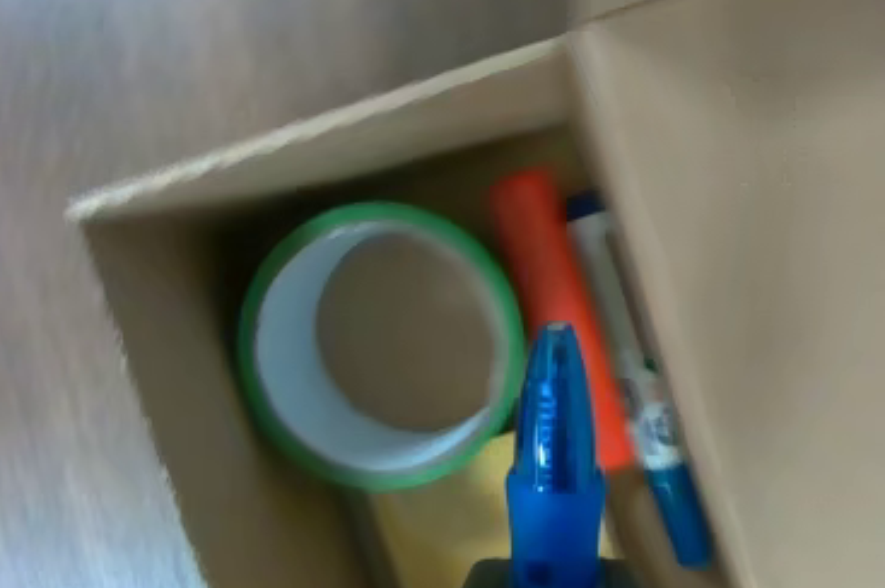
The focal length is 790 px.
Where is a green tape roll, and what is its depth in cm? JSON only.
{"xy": [377, 456], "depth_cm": 25.7}
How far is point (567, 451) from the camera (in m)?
0.08
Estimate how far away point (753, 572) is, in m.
0.19
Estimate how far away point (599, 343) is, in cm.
25.3
